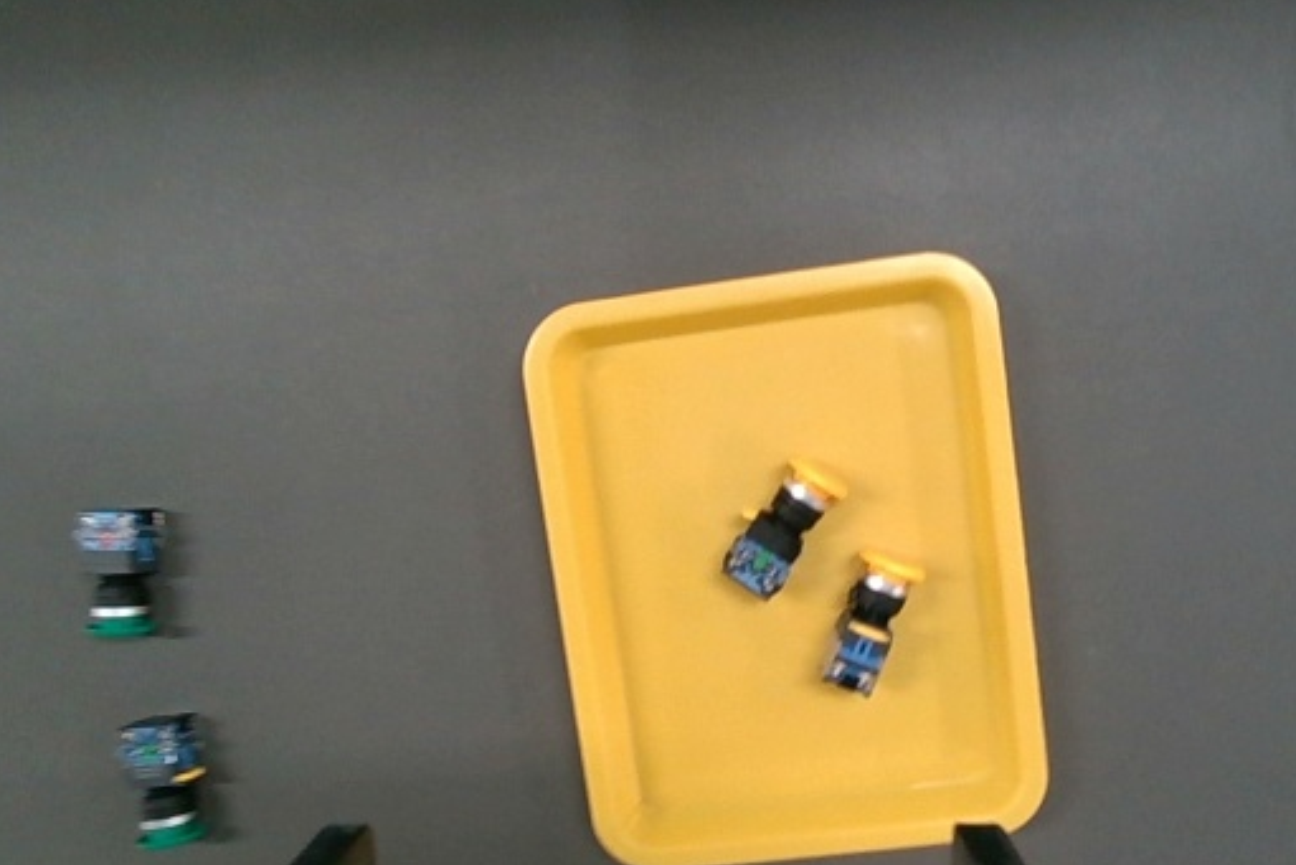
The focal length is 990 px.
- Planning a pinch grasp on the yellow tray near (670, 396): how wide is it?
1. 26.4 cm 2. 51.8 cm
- 1. 26.4 cm
